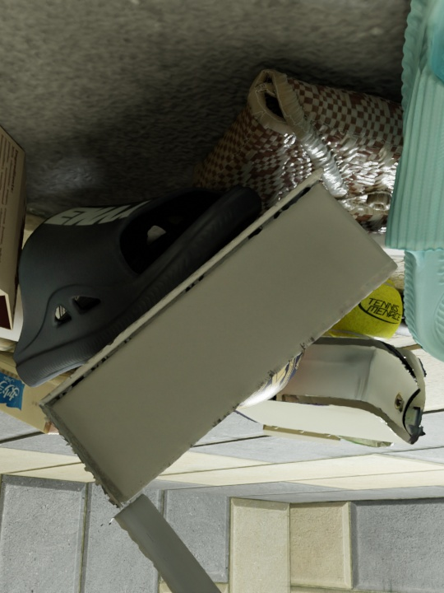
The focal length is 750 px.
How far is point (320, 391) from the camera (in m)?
0.599
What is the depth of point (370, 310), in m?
0.602
